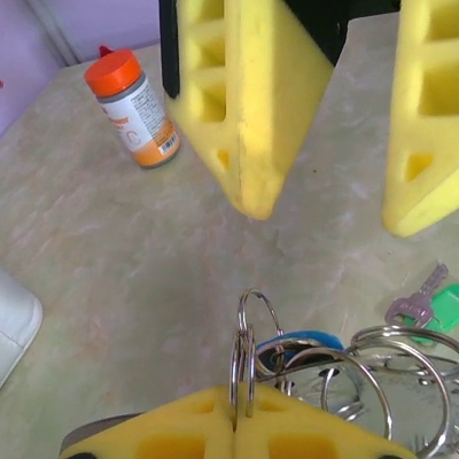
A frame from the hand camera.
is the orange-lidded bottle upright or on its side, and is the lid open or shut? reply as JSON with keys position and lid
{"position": "upright", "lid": "shut"}
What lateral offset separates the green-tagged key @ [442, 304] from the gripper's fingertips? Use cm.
12.1cm right.
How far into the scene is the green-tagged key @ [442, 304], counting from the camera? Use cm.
26.4cm.
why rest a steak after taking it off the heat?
Resting lets the juices settle so less runs out when you cut it.
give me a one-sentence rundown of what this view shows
A marbled tabletop seen past yellow gripper fingers, with metal key rings and keys near the bottom right and an orange-capped bottle toward the upper left.
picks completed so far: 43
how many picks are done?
43 picks
